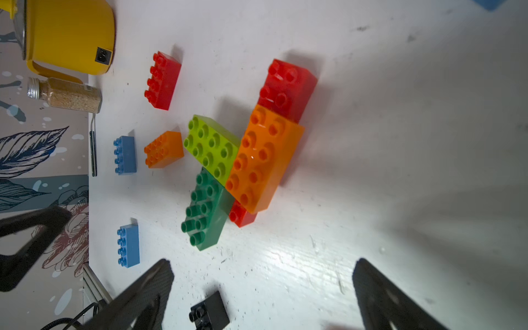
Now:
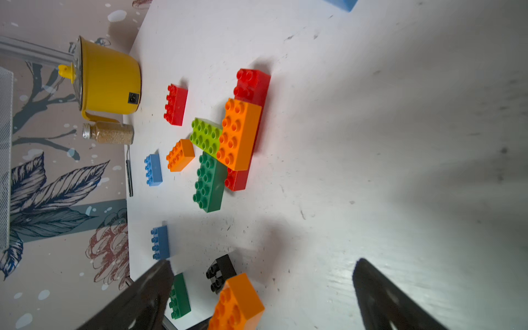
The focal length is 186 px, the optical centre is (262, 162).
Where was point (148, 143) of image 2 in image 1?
[121, 119]
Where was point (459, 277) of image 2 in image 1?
out of view
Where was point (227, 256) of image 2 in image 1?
[218, 294]
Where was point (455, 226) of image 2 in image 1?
out of view
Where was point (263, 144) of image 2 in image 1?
[292, 174]
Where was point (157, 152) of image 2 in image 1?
[131, 134]
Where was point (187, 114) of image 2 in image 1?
[177, 97]
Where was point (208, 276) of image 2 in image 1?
[191, 319]
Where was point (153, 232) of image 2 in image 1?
[120, 232]
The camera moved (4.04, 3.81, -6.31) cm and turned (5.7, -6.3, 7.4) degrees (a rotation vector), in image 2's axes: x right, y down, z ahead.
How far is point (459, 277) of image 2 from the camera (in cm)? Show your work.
In image 1: out of view, so can't triangulate
Depth: about 10.7 cm
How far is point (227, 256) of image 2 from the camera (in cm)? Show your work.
In image 1: (218, 294)
Lens distortion: small, but non-square pixels can throw off triangulation
Depth: about 25.5 cm
